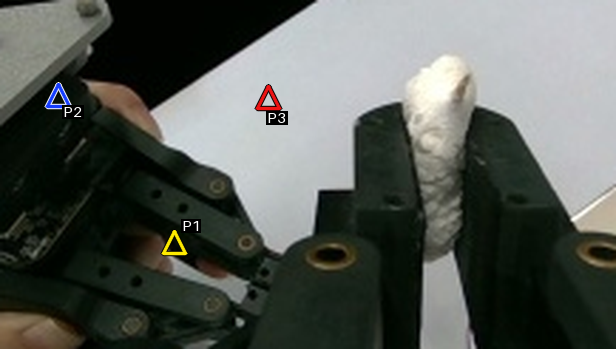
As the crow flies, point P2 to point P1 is 5.9 centimetres.
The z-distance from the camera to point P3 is 42.1 centimetres.
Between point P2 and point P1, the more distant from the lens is point P1.
